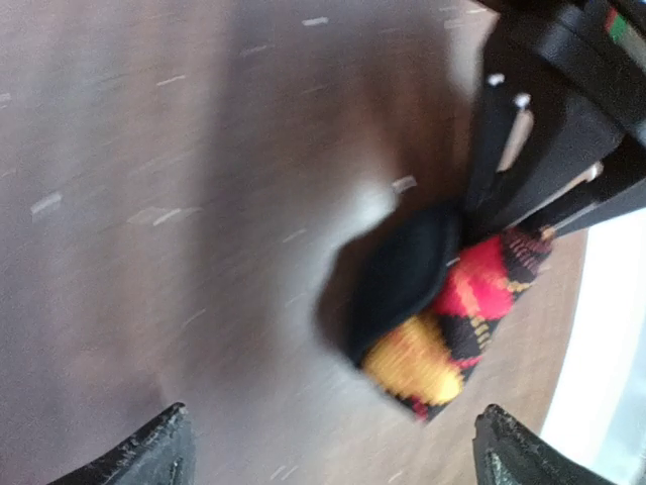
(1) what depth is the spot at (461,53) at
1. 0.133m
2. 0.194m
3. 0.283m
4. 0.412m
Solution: 1
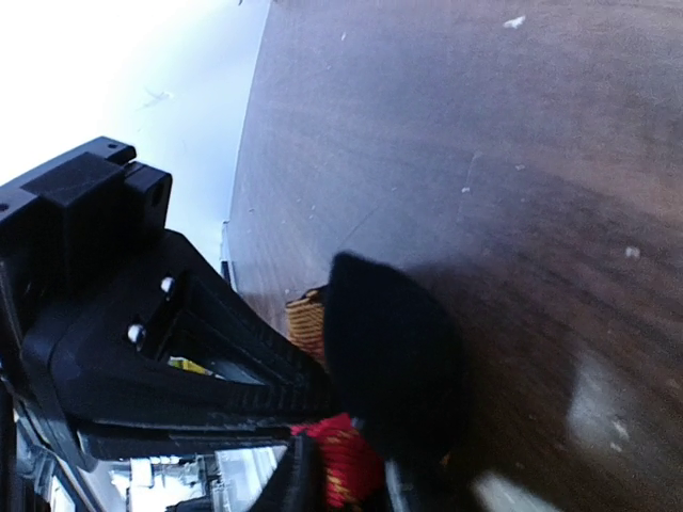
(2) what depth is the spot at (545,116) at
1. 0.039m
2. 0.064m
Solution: 2
